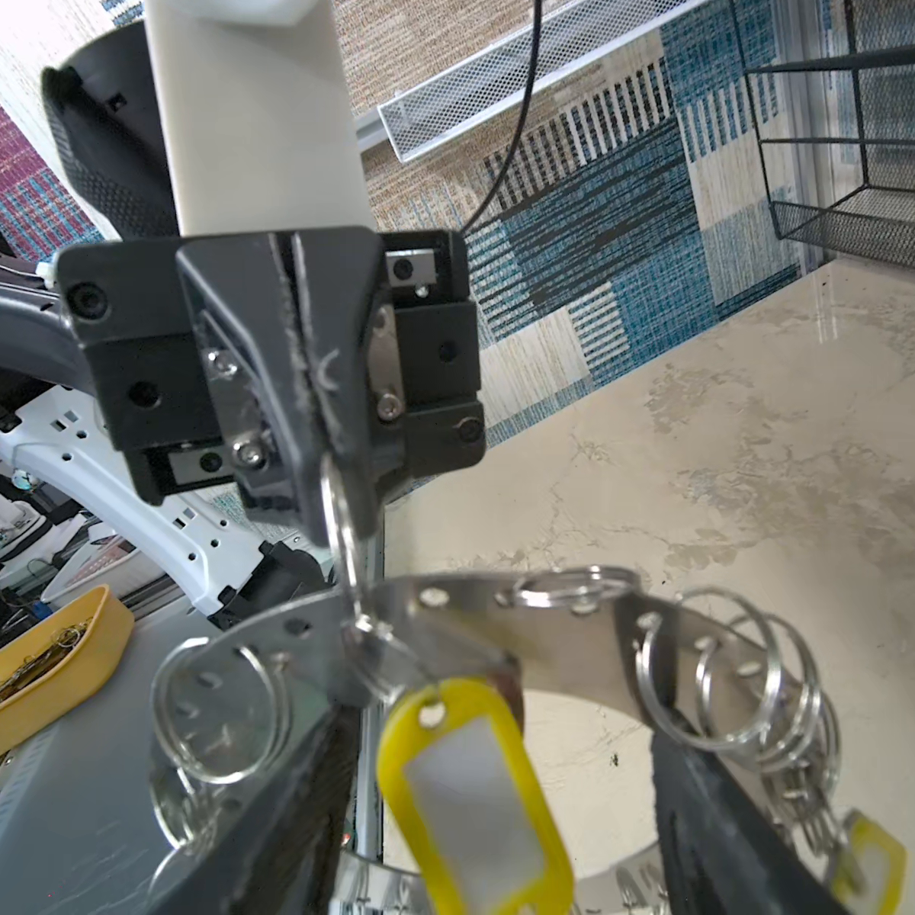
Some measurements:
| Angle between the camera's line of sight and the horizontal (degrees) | 28 deg |
